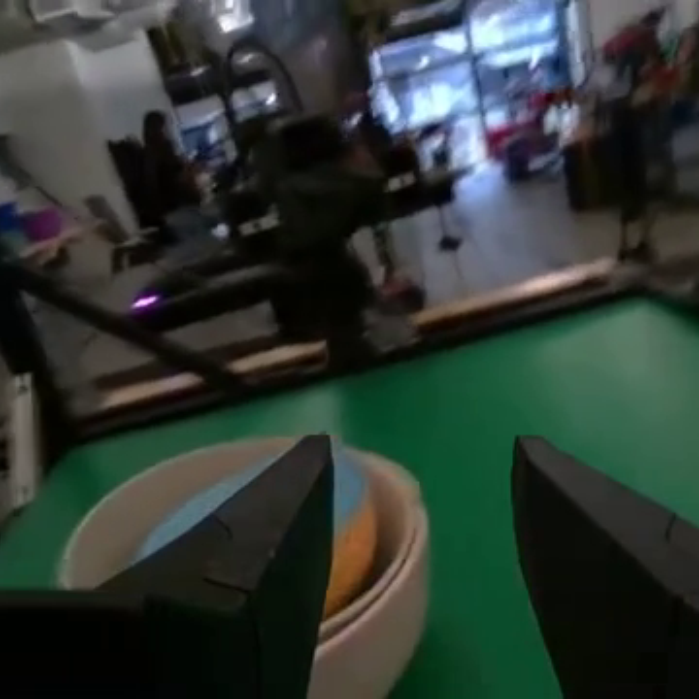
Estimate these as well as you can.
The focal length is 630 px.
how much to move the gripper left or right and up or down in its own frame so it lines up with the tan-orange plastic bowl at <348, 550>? Go 1.7 centimeters left and 12.4 centimeters down.
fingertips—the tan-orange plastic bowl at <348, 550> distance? It measures 18.3 centimeters.
